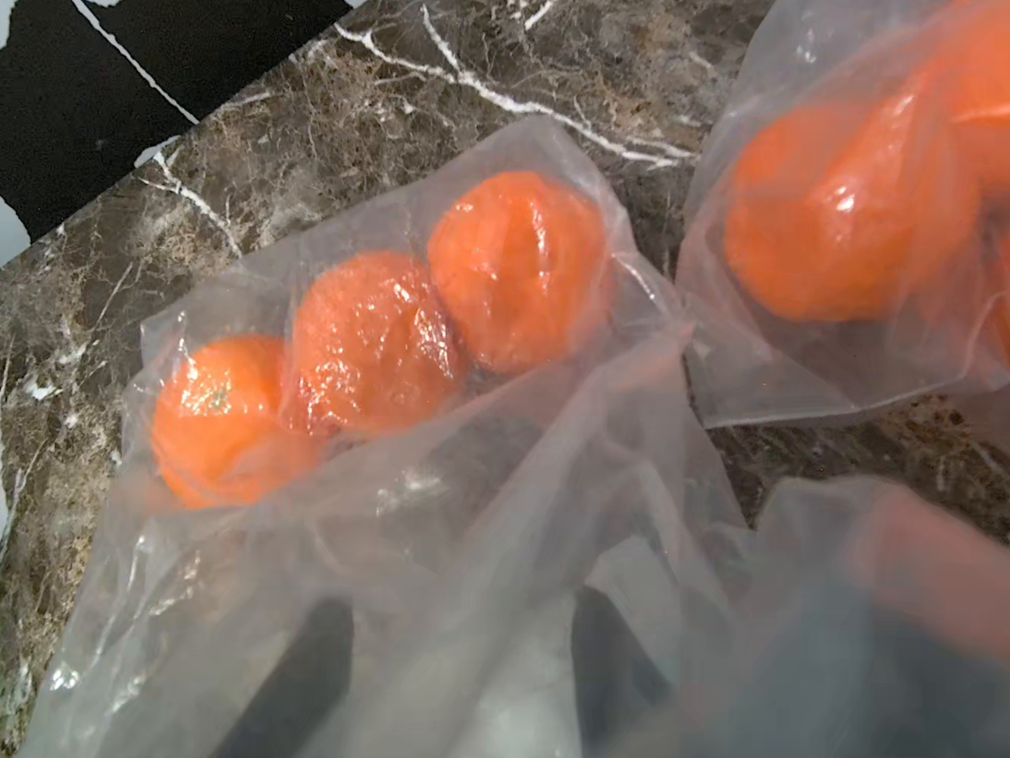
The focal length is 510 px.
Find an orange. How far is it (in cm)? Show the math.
Position in the image: (519, 242)
Edges: (442, 296), (605, 240)
Size in the image = sqrt((605 - 442)^2 + (296 - 240)^2) = 172 px
Real size: about 5.9 cm
Distance = focal length * real size / size in the image = 510 * 5.9 / 172 = 17.5 cm
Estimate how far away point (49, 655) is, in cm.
22.5
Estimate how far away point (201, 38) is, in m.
0.40
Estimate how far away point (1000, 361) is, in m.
0.14
